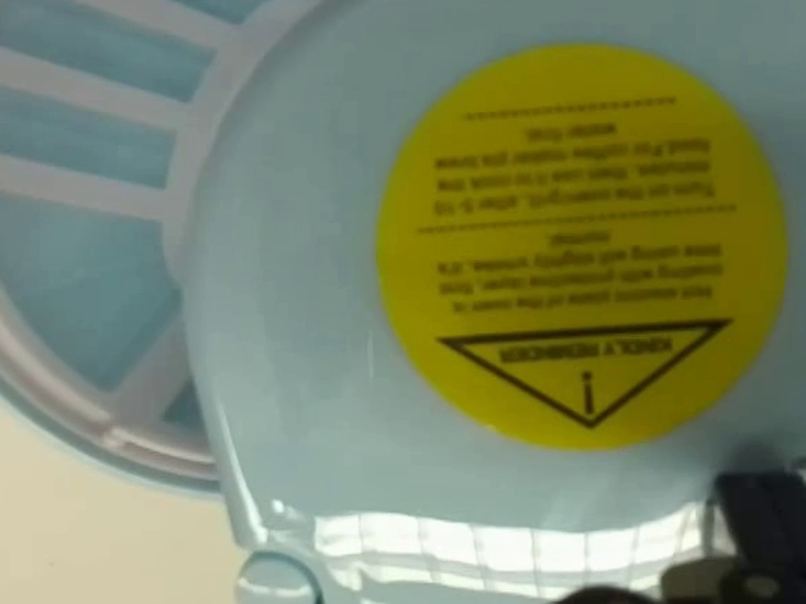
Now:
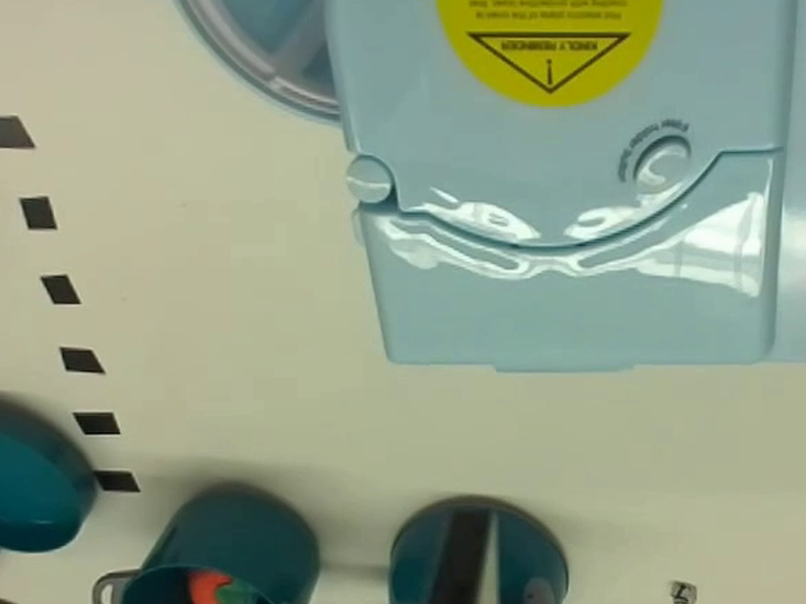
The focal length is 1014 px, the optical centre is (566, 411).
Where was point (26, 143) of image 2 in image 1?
out of view
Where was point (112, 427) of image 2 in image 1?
out of view
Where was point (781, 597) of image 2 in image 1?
out of view
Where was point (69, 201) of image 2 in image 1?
out of view
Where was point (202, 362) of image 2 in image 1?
out of view
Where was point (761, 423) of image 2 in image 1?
out of view
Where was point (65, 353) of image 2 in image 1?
out of view
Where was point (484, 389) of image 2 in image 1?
out of view
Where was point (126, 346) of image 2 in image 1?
out of view
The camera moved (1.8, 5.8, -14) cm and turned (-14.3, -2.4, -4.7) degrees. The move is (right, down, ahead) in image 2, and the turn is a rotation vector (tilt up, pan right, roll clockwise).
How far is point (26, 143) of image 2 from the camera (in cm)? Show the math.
Match in image 1: out of view, so can't triangulate
Estimated depth ≈ 57.3 cm
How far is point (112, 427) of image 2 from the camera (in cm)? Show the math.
Match in image 1: out of view, so can't triangulate
Estimated depth ≈ 69.8 cm
